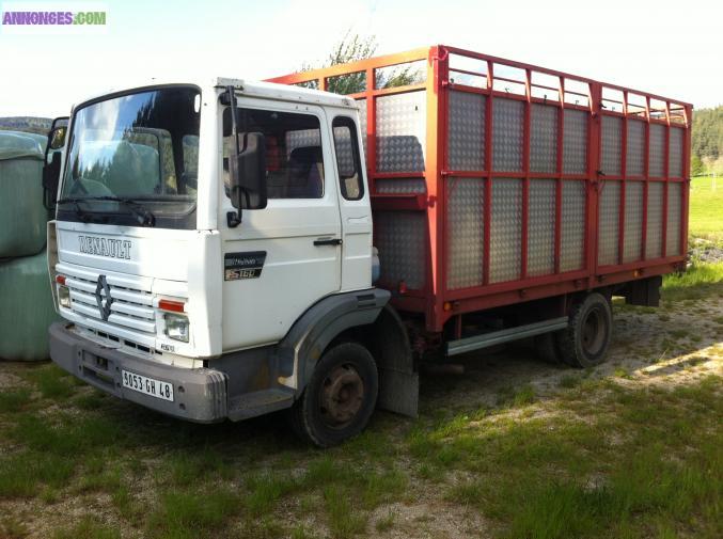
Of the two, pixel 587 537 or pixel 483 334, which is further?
pixel 483 334

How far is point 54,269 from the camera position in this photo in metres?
5.27

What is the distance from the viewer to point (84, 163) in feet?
15.6

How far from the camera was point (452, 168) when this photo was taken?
5238mm

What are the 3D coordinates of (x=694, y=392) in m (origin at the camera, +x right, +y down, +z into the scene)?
(2.90, 1.07, 6.12)

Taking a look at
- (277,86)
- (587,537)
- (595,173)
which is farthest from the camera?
(595,173)

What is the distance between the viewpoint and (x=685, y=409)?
5738mm

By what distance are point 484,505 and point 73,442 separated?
279 cm

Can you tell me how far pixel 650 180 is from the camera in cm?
782

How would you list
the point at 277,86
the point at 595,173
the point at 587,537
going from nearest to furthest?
the point at 587,537 < the point at 277,86 < the point at 595,173

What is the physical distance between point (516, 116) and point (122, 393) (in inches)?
148

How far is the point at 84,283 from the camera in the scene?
4.77 metres

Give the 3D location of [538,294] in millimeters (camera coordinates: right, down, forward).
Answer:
(1603, 222, 6348)

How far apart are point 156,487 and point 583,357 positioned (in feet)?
15.1

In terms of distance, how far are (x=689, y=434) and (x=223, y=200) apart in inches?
145

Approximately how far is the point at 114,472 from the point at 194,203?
5.87ft

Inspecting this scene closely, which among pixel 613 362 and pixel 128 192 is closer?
pixel 128 192

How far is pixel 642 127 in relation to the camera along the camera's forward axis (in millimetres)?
7613

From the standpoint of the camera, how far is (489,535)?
371 centimetres

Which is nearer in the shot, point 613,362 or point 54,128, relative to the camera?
point 54,128

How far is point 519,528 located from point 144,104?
3286 mm

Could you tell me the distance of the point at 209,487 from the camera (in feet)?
13.9

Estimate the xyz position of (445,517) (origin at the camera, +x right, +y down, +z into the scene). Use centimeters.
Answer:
(47, 138, 392)
